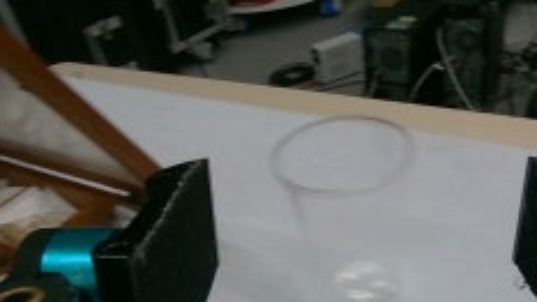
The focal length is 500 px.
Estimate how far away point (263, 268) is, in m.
0.324
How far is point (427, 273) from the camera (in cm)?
30.1
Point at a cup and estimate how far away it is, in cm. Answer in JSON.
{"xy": [342, 157], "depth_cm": 27.1}
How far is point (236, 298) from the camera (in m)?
0.307
